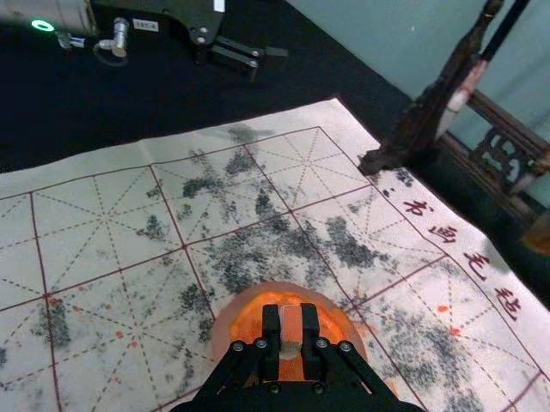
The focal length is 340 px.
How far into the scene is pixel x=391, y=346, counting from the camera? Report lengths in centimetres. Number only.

23.7

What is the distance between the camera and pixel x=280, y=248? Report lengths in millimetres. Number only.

278

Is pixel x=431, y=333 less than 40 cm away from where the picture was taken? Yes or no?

Yes.

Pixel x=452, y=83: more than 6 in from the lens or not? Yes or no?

Yes.

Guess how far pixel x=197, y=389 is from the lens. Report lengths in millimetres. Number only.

206

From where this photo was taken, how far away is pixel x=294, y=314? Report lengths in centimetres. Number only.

14.8

